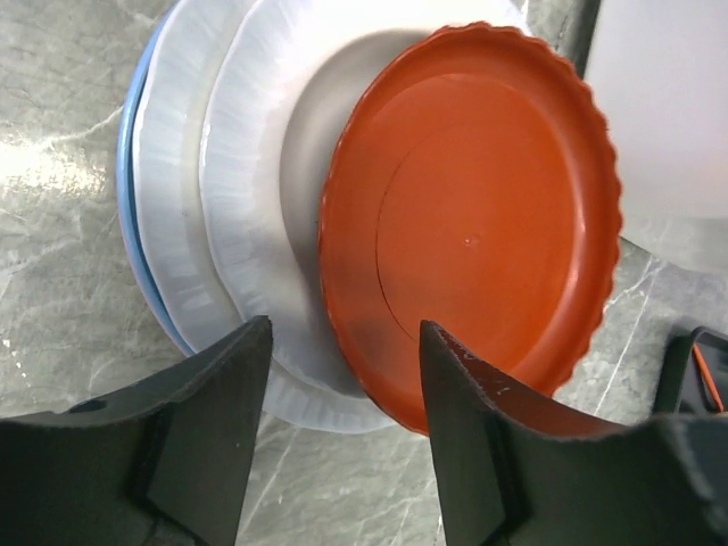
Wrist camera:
From this vantage point, how far off is the point at x=578, y=256?
[A] 6.9 cm
[B] 3.8 cm
[C] 12.8 cm
[D] 23.5 cm
-> [D]
Estimate depth: the point at x=679, y=67.
[A] 7.5 cm
[B] 13.4 cm
[C] 24.0 cm
[D] 42.9 cm
-> [C]
does the point at x=637, y=104 sit further than 11 cm away from the lens
[A] Yes
[B] No
-> [A]
Along the viewing direction, how far away is the point at x=150, y=155?
[A] 7.3 cm
[B] 12.9 cm
[C] 4.1 cm
-> [B]
Between the point at x=236, y=205 and the point at x=150, y=155, how far is it?
[A] 1.0 cm
[B] 2.9 cm
[C] 1.7 cm
[D] 4.9 cm
-> [B]
How far is the point at x=679, y=67 from the point at x=637, y=104?
[A] 2.5 cm
[B] 1.1 cm
-> [A]
Between the point at x=452, y=30 and the point at x=406, y=353, what's closest to the camera?
[A] the point at x=452, y=30
[B] the point at x=406, y=353
-> [A]
Give me the range from the camera to the point at x=236, y=205.
[A] 14.4 cm
[B] 27.4 cm
-> [A]
